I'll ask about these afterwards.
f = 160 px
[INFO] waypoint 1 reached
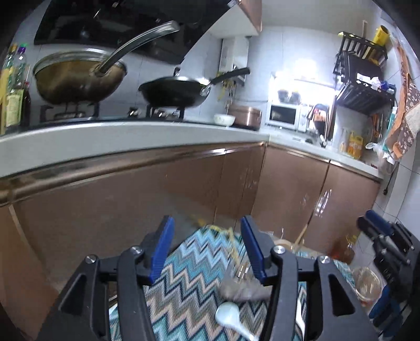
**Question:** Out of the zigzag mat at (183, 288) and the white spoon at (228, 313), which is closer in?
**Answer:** the white spoon

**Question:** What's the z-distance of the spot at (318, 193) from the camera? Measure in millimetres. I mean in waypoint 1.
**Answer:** roughly 876 millimetres

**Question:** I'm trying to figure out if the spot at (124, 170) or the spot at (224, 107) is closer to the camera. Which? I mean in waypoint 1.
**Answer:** the spot at (124, 170)

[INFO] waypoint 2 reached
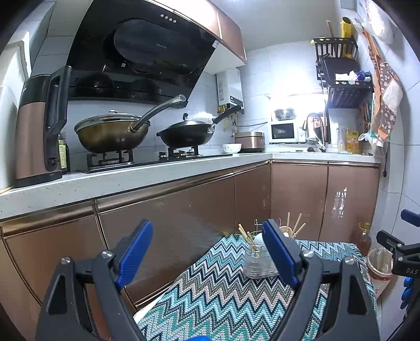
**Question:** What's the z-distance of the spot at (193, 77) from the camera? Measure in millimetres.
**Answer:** roughly 971 millimetres

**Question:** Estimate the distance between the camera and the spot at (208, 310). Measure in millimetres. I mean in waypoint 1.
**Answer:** roughly 257 millimetres

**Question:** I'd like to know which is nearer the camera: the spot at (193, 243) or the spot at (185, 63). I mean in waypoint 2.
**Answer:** the spot at (193, 243)

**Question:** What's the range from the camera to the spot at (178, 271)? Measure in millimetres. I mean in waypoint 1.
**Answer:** roughly 352 millimetres

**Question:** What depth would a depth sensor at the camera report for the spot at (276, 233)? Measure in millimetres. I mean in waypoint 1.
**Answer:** roughly 1102 millimetres

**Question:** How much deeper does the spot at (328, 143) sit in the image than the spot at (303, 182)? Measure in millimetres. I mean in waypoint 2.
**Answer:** roughly 233 millimetres

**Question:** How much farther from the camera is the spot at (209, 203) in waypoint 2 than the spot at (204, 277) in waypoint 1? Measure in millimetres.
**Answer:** 229 millimetres

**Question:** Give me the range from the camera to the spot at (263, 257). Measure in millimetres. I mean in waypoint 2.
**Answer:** roughly 376 millimetres

